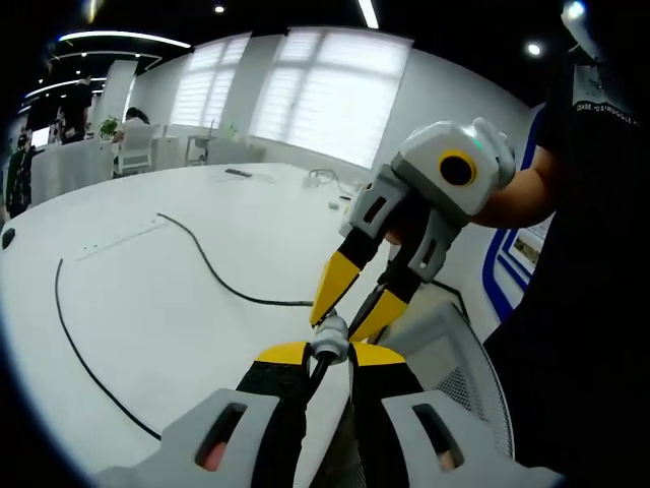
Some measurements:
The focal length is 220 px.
How far does the spot at (336,356) sit from the gland near (327,339) in mm? Number only.

11

Ranking the gland near (327,339) and the spot at (206,92) by distance from the camera, which comes out farther?

spot at (206,92)

What distance is the spot at (376,201) from the camera at in mm? Number only.

158

Find the depth of the spot at (179,112). In mm, please. Number only.

2968

